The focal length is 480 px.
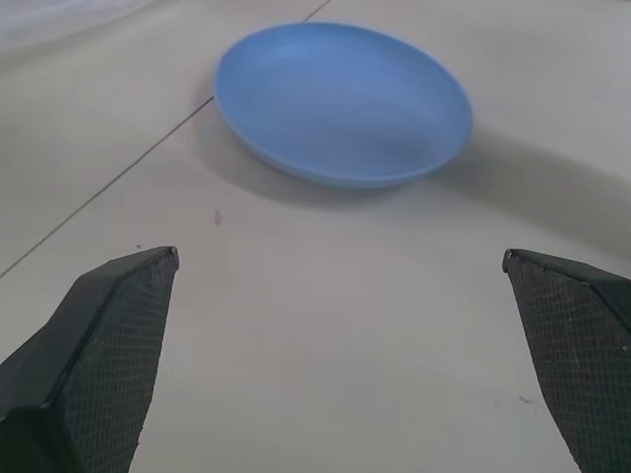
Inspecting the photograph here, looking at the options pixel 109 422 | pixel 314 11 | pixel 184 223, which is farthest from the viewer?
pixel 314 11

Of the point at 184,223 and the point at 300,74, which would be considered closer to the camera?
the point at 184,223

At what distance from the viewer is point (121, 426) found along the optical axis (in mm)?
72

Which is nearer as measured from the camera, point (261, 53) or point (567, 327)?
point (567, 327)

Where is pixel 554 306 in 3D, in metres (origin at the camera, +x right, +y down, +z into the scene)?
(0.042, 0.012, 0.087)

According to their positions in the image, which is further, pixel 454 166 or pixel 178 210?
pixel 454 166

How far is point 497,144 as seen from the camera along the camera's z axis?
36.4 centimetres

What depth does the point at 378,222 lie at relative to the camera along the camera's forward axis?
0.981ft

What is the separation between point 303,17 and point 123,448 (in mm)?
449

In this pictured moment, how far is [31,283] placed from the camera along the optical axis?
242 millimetres

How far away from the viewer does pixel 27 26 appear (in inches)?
14.83

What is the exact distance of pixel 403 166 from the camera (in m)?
0.324

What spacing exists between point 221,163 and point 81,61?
0.525 feet

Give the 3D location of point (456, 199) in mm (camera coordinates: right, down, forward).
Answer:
(93, -25, 320)

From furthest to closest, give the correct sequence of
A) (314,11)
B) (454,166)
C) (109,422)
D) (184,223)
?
(314,11), (454,166), (184,223), (109,422)

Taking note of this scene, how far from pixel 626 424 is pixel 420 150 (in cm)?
28.4

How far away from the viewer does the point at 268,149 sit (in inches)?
12.53

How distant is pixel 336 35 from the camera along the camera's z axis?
40.5 cm

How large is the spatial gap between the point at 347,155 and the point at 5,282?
215 millimetres

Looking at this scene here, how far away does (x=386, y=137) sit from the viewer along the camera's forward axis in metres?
0.343

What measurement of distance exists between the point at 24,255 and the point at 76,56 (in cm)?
19.4

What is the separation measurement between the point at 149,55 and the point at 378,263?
0.845 ft

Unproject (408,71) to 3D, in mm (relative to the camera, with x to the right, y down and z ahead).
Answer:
(77, -137, 396)
